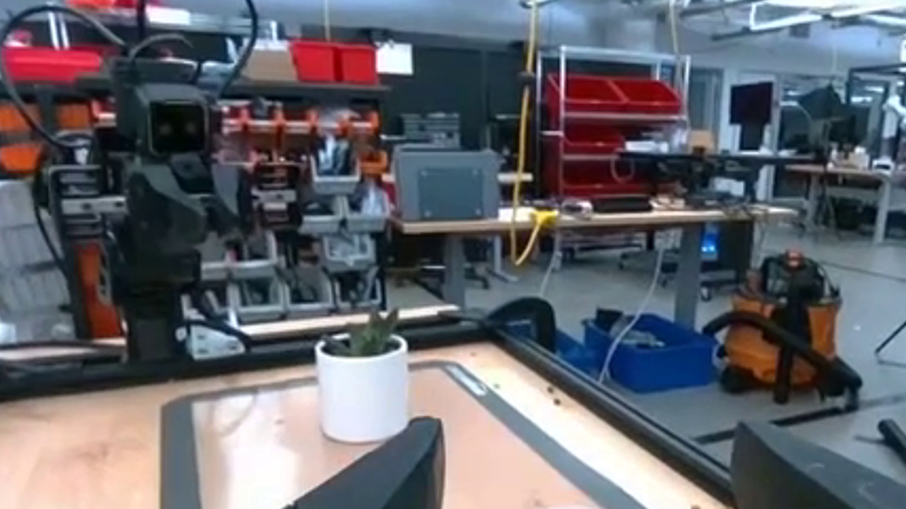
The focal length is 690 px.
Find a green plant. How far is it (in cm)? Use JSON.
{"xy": [368, 343], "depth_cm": 56.6}
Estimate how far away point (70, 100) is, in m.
2.230
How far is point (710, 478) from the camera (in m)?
0.494
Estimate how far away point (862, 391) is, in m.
2.989
